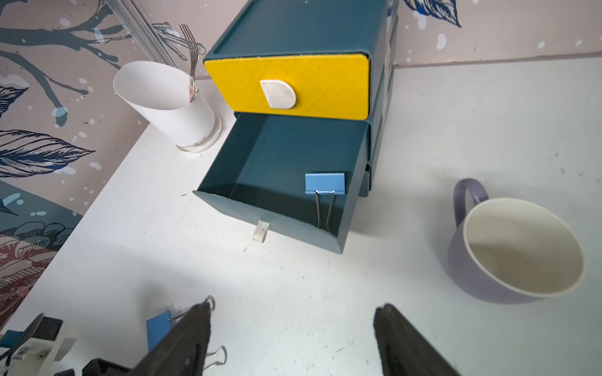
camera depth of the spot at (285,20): 10 in
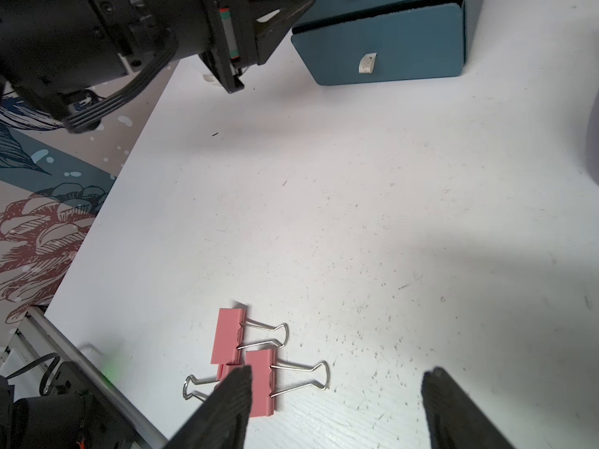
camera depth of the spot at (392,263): 9 in
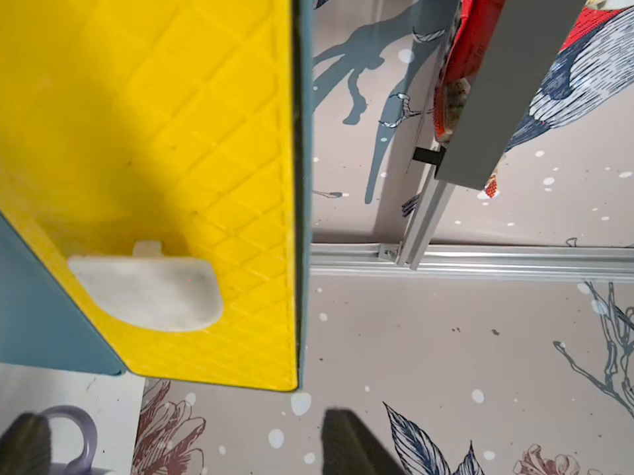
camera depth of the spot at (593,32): 20 in
